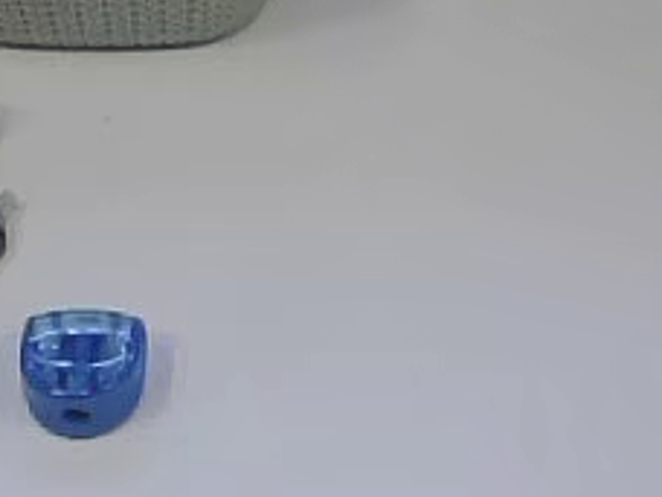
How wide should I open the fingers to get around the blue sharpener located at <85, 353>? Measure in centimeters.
About 4 centimeters

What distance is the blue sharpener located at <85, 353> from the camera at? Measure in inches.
About 17 inches

